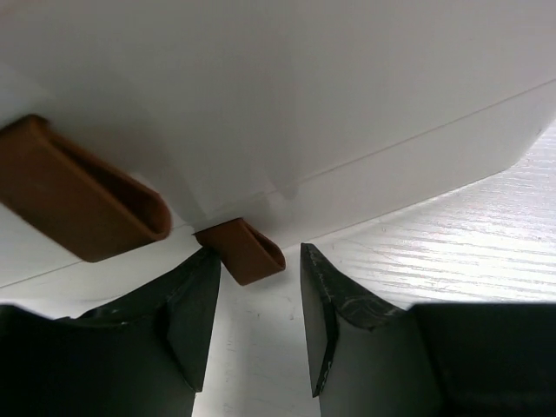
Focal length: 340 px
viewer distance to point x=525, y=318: 3.3 cm.
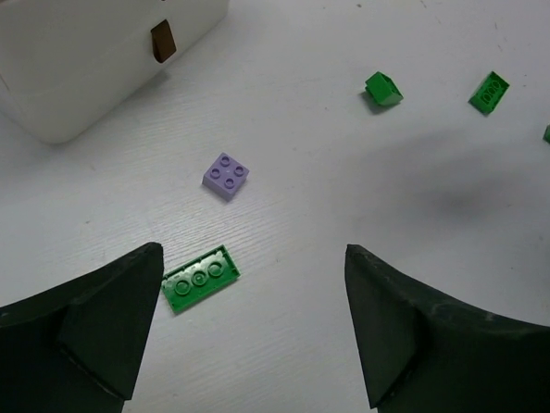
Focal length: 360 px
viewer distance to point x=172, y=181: 34.2 cm.
